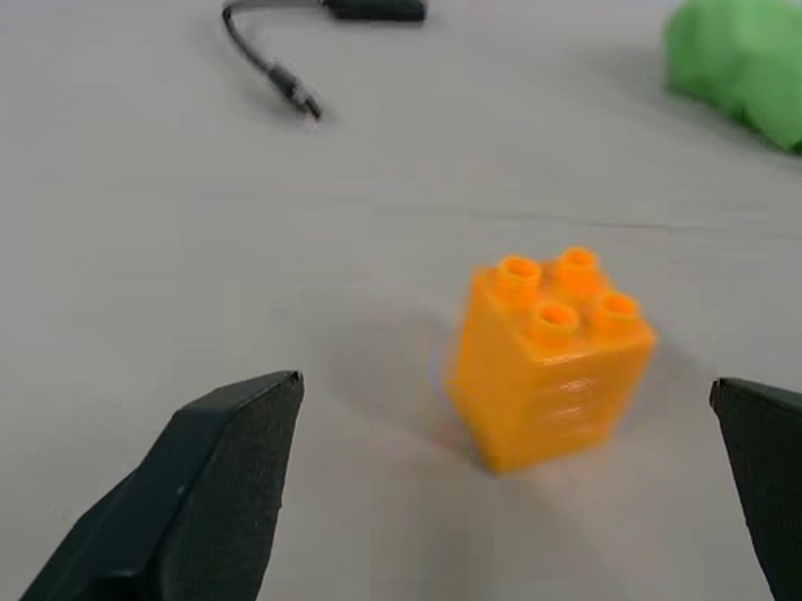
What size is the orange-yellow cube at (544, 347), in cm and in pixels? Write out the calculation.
Physical size ≈ 5.3 cm
Edge pixels: (504, 257), (588, 447)
Apparent size = √((588 − 504)² + (447 − 257)²) = 208 px
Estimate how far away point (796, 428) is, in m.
0.08
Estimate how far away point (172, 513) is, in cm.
6.0
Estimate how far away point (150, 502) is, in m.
0.06
